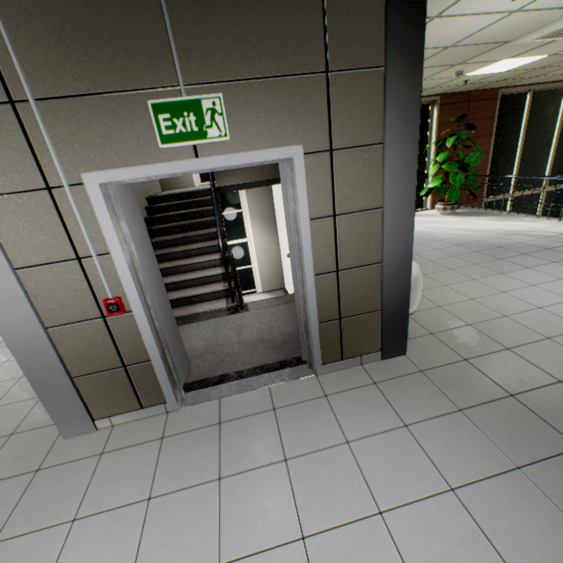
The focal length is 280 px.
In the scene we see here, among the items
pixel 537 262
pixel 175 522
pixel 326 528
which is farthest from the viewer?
pixel 537 262

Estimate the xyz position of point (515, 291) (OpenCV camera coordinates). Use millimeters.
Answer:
(3294, 142, 3955)

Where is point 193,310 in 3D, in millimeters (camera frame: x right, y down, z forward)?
(-1352, 437, 4305)

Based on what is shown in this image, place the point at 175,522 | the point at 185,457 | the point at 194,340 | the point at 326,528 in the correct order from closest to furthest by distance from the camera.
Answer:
the point at 326,528 → the point at 175,522 → the point at 185,457 → the point at 194,340

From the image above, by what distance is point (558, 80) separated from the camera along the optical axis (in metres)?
8.63

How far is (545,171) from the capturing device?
9961 mm

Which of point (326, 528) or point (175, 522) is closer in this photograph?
point (326, 528)

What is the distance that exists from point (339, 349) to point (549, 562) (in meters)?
1.80

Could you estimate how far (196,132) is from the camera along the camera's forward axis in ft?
6.30

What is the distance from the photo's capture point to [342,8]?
6.10ft

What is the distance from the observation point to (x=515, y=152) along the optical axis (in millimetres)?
9469

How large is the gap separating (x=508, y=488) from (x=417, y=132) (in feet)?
8.38

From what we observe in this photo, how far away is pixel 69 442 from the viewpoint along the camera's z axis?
100 inches

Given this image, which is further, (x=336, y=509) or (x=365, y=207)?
(x=365, y=207)

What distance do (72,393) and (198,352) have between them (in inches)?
53.8

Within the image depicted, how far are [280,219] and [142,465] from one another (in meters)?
6.55

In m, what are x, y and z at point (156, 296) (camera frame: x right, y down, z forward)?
(-1.19, 0.14, 2.68)

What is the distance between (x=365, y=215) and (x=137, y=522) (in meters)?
2.80

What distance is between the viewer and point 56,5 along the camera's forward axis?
5.22ft

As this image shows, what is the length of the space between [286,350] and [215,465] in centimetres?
146

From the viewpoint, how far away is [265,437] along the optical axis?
2.34m

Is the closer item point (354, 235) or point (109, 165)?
point (109, 165)

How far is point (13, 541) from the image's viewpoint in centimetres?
187
